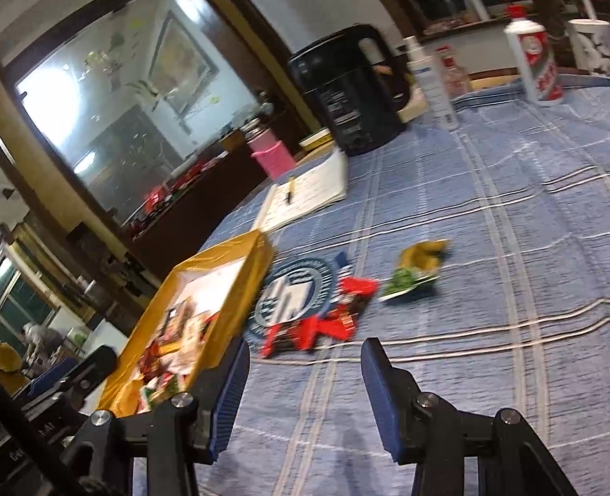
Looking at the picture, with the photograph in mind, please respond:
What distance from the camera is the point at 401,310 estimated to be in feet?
0.733

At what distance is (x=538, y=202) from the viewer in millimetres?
212

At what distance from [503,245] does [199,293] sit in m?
0.434

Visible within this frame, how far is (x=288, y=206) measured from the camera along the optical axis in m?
0.519

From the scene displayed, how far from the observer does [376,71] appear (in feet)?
1.558

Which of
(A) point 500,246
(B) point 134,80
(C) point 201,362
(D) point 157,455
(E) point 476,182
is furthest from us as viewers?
(B) point 134,80

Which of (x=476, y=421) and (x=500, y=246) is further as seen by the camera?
(x=500, y=246)

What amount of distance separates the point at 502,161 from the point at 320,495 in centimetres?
38.3

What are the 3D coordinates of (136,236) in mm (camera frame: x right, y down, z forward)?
(-842, -70, 1279)

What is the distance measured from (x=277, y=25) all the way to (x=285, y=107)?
2.297ft

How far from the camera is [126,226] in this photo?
130.3 cm

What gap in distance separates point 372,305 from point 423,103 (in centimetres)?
53.1

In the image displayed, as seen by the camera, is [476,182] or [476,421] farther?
[476,182]

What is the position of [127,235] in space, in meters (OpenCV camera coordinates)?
(-0.893, -0.077, 1.273)

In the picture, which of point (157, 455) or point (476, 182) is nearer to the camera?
point (157, 455)

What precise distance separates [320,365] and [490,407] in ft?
0.459

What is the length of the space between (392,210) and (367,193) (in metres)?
0.076

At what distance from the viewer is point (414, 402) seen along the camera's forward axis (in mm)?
72

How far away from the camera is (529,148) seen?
0.268m

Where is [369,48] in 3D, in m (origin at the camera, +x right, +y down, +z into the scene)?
(0.124, -0.392, 0.459)

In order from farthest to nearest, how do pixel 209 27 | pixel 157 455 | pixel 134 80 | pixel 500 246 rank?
pixel 209 27, pixel 134 80, pixel 500 246, pixel 157 455

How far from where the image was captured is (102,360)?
0.464 feet

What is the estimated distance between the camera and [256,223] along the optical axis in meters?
0.514
